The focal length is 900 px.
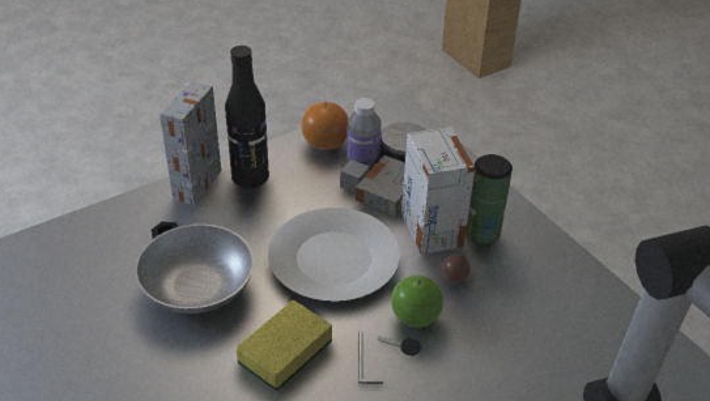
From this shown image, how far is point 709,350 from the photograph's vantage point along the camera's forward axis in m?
2.144

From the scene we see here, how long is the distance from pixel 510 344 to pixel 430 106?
1736 millimetres

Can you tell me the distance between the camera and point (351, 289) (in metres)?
1.245

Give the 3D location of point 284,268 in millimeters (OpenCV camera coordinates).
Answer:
(-100, 96, 1271)

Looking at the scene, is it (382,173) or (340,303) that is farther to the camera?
(382,173)

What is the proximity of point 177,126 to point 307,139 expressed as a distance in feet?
0.820

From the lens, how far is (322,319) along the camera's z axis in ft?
3.859

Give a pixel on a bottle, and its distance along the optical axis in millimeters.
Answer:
[246, 123], 1334 millimeters

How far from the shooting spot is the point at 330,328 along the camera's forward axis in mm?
1167

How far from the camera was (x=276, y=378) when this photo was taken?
111.0 centimetres

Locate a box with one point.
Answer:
(191, 141)

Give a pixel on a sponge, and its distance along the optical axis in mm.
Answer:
(284, 345), 1142 mm

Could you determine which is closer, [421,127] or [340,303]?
[340,303]

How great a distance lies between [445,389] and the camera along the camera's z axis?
1135mm

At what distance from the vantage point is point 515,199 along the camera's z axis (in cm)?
141.0

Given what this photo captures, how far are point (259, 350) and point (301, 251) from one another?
212mm

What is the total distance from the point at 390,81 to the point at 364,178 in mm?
1605

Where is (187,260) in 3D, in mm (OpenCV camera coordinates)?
(-239, 86, 1286)

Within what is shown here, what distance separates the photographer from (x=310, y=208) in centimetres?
138.4
